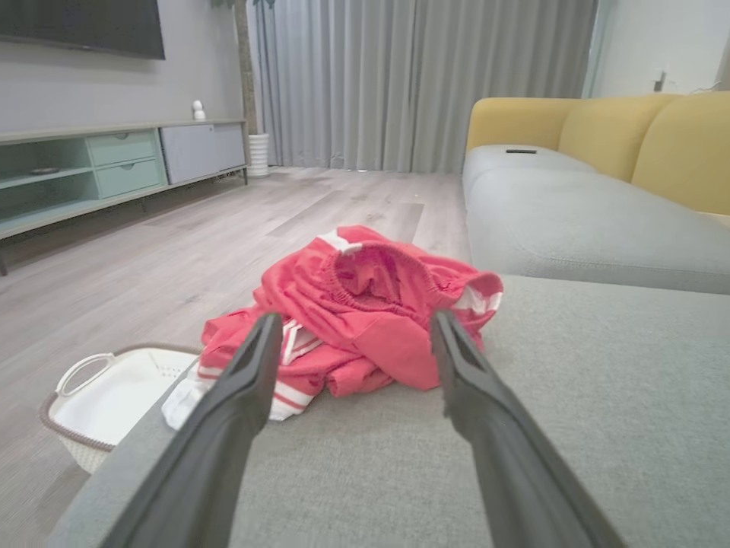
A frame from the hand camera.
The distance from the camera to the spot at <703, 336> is 0.36 metres.
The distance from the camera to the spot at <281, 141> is 4.03 metres.
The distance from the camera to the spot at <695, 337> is 0.36 metres.
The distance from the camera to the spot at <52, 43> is 1.70 metres.
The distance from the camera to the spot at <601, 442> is 0.25 metres.
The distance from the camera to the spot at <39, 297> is 1.22 metres.
